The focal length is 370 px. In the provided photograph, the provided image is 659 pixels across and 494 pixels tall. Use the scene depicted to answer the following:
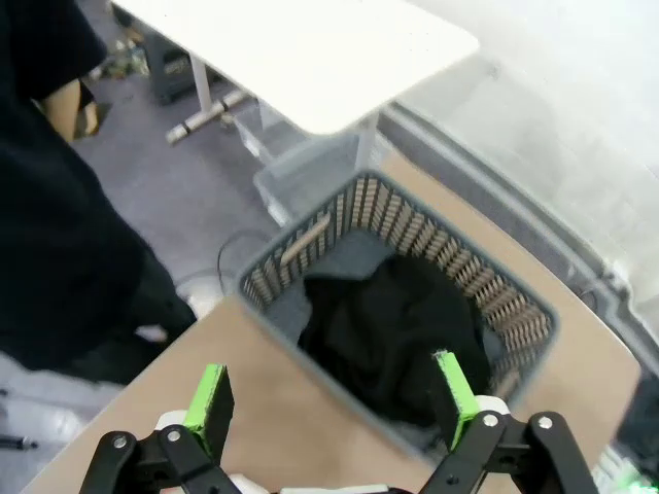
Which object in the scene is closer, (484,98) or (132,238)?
(132,238)

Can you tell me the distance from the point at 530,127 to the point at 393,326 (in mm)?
1417

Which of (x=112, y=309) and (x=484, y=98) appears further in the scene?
(x=484, y=98)

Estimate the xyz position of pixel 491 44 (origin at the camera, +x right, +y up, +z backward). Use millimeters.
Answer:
(656, 808, -1224)

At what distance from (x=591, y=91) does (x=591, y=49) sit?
0.16m

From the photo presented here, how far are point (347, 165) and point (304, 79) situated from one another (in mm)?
947

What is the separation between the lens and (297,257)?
0.45 m

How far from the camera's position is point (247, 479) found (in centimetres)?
38.5

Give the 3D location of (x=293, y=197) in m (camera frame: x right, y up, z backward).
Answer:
(-0.136, 0.212, -1.542)

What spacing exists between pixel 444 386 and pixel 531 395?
0.43 m

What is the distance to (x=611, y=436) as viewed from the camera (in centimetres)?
40.1

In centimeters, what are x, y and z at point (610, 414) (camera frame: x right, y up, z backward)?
(44.3, -26.0, -41.6)

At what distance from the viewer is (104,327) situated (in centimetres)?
52.6

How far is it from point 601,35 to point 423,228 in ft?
3.72

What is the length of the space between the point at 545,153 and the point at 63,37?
165.6 cm

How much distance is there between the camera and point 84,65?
0.37 meters

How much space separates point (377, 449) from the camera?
0.41 meters

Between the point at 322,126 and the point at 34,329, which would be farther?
the point at 322,126

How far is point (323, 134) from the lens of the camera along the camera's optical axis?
24.82 inches

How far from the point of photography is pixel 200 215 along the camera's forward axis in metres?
1.54

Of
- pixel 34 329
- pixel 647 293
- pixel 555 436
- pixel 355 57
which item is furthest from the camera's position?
pixel 647 293

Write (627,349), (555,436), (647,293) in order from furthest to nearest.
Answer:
(647,293) → (627,349) → (555,436)

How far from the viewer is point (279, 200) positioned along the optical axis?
1520 millimetres
